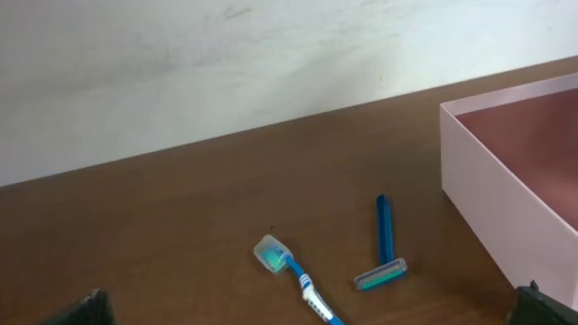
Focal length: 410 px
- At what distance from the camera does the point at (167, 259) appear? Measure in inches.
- About 15.8 in.
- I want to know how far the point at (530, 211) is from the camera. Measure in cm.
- Approximately 23.3 cm.
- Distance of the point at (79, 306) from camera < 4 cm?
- No
